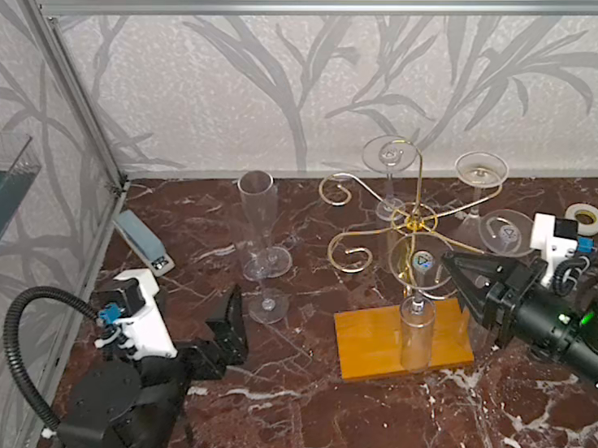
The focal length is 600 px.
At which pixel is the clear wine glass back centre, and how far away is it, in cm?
(390, 156), 78.8 cm
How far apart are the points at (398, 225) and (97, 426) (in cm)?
39.7
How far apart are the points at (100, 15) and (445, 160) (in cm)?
69.3
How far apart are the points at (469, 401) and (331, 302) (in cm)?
28.7
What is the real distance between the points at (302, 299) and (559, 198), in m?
0.555
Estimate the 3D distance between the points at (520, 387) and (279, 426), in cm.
37.9
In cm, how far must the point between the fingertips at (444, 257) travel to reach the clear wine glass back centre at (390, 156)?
20.0
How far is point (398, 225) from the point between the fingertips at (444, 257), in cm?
11.0
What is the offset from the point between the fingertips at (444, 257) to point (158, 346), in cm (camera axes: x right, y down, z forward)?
-28.7, 8.3, -6.1
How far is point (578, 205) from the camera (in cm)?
118.8
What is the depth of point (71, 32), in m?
1.022
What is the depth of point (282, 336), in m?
1.003
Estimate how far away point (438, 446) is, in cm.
88.7
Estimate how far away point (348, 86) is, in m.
1.125
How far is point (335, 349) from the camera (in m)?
0.971
